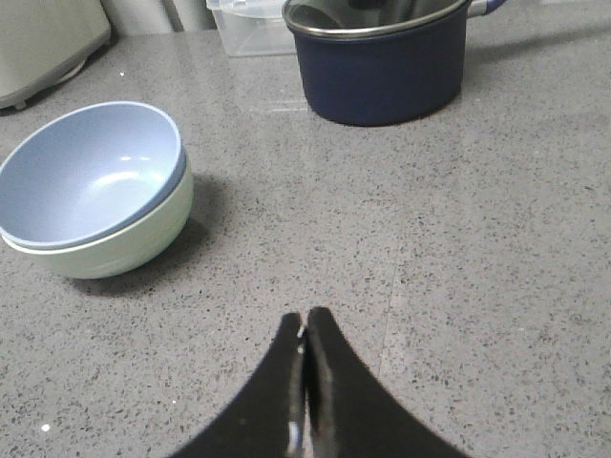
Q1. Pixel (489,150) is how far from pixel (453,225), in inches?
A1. roughly 3.7 in

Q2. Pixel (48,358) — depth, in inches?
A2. roughly 11.9 in

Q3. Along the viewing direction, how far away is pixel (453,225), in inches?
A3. roughly 12.9 in

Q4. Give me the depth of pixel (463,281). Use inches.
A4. roughly 11.5 in

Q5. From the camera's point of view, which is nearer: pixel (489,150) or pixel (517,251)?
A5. pixel (517,251)

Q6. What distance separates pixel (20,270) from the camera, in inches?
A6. roughly 14.6 in

